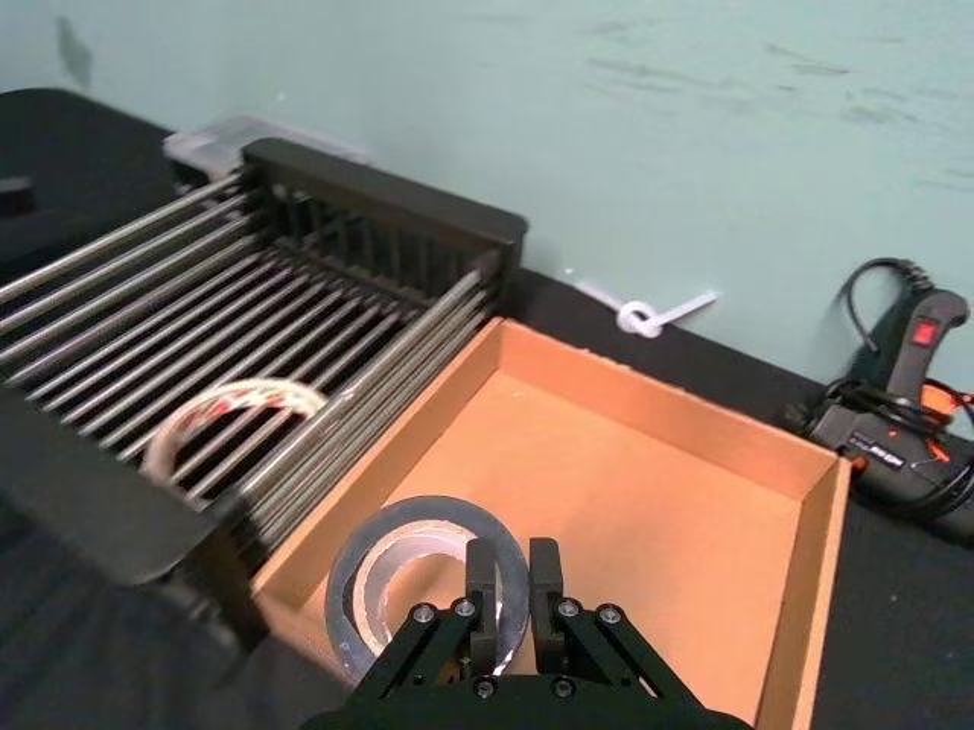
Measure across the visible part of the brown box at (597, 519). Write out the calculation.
Real size ≈ 21.6 cm
Edges: (341, 481), (836, 555)
Size in pixels = √((836 − 341)² + (555 − 481)²) = 501 px
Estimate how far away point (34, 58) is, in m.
0.719
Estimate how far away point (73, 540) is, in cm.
19.0
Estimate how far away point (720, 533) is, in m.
0.302
